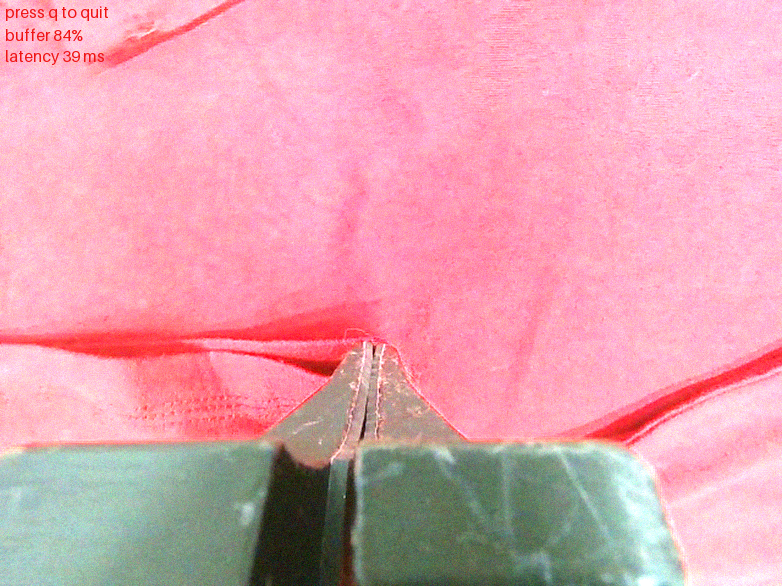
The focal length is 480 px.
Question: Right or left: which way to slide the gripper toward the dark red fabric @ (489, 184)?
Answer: right

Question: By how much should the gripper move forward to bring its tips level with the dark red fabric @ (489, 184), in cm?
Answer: 5.4

